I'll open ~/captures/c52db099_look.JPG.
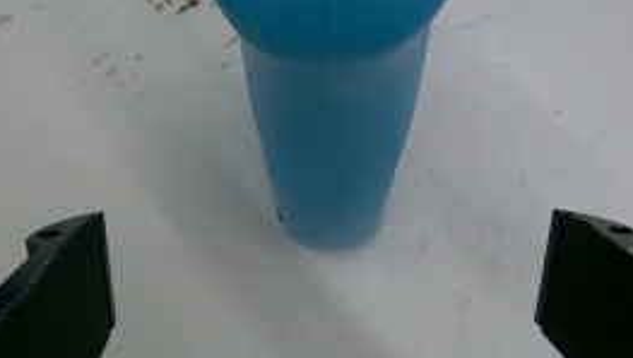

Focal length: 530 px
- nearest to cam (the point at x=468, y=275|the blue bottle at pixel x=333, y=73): The blue bottle at pixel x=333, y=73.
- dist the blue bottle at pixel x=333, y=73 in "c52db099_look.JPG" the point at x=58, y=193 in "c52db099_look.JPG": 7.2 inches.
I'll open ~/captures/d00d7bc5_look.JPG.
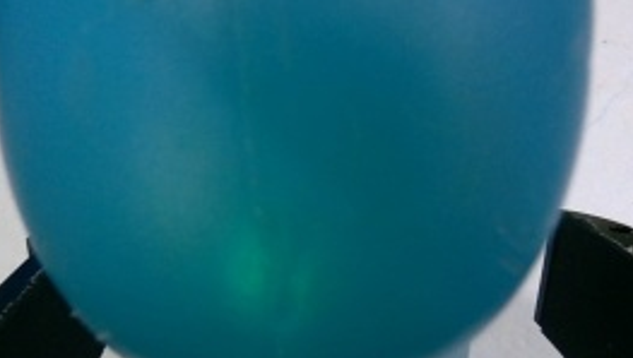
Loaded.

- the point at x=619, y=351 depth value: 3.3 inches.
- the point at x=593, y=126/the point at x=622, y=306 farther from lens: The point at x=593, y=126.
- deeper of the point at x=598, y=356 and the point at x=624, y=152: The point at x=624, y=152.
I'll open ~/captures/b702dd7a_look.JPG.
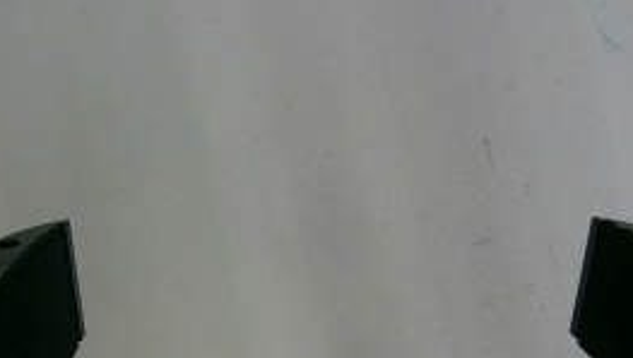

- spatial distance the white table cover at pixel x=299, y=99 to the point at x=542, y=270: 5.2 inches.
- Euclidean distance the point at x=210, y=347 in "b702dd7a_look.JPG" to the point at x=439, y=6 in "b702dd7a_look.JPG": 7.4 inches.
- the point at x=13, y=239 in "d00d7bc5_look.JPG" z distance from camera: 8.8 inches.
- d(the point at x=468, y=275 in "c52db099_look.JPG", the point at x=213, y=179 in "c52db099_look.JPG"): 4.5 inches.
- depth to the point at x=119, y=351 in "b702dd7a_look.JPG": 9.0 inches.
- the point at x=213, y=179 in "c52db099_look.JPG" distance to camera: 9.1 inches.
